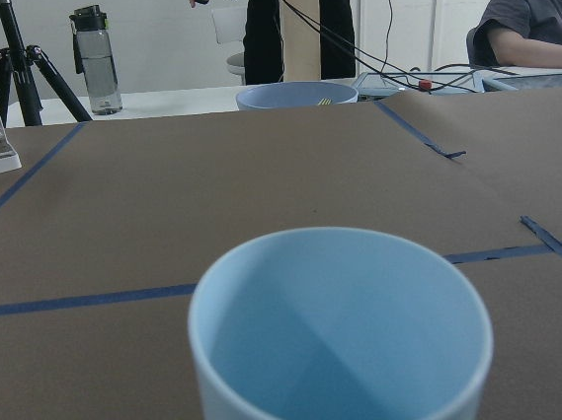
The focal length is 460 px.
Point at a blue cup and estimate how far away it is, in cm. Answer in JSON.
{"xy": [344, 323], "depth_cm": 16.0}
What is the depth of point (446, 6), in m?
2.472
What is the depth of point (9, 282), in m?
0.283
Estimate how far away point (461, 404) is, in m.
0.100
